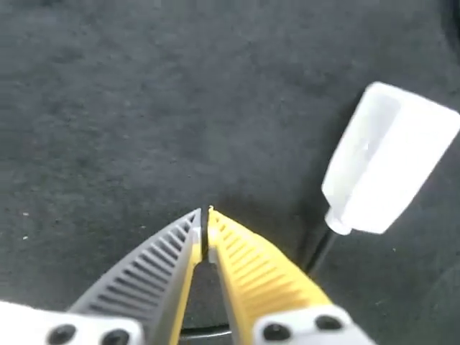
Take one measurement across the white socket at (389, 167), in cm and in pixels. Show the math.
Physical size ≈ 3.2 cm
Opposite edges: (339, 142), (422, 185)
Size in the image = sqrt((422 - 339)^2 + (185 - 142)^2) = 93 px
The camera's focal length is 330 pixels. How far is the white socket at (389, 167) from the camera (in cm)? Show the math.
Distance = focal length * physical size / size in the image = 330 * 3.2 / 93 = 11.4 cm
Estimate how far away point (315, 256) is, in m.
0.156
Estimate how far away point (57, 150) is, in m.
0.134
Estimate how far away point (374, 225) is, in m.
0.118
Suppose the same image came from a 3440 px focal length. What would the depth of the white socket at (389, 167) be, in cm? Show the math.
Distance = focal length * physical size / size in the image = 3440 * 3.2 / 93 = 118.4 cm
